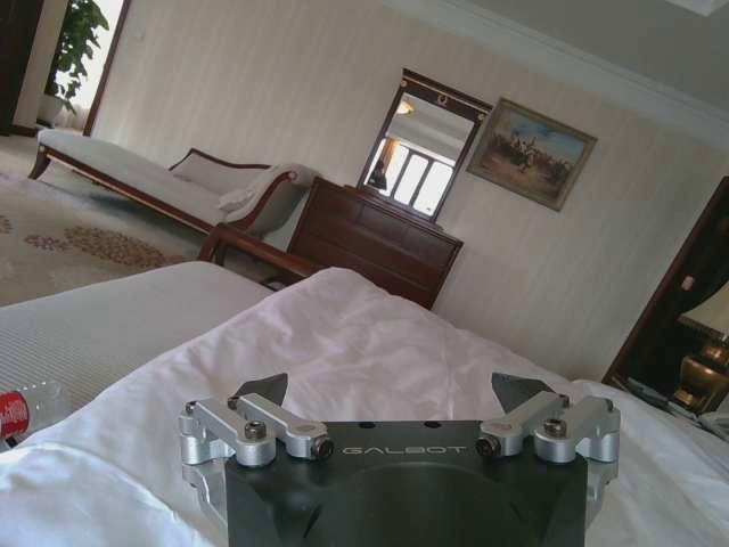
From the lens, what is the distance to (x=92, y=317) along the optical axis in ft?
3.37

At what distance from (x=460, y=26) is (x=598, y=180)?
1.59 metres

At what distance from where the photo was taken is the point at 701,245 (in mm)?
3305

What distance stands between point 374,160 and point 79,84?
11.649 ft

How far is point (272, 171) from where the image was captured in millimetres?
3094

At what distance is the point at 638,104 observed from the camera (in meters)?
3.34

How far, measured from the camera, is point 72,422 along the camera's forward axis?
45.0 centimetres

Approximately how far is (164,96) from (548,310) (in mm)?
3650

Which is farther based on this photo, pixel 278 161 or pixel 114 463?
pixel 278 161

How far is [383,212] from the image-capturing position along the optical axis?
322.8 centimetres

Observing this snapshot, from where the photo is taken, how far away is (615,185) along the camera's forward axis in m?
3.45

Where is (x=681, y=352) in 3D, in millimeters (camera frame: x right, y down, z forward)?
(2372, 552, 3355)

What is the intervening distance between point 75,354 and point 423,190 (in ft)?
9.96

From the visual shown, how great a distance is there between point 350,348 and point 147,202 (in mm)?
2654

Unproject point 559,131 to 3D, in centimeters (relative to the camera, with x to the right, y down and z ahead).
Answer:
(148.4, -113.8, 343.5)

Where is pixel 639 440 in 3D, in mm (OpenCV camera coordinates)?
(826, 488, 1349)

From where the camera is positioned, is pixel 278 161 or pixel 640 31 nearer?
pixel 640 31

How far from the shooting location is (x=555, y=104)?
11.205 feet

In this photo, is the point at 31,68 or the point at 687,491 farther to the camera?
the point at 31,68

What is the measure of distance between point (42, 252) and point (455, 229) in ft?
9.01

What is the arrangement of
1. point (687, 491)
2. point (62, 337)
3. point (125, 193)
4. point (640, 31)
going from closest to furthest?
point (62, 337) → point (687, 491) → point (640, 31) → point (125, 193)

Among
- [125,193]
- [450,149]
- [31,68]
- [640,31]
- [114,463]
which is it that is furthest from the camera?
[31,68]

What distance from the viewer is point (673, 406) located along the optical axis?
2.23 meters
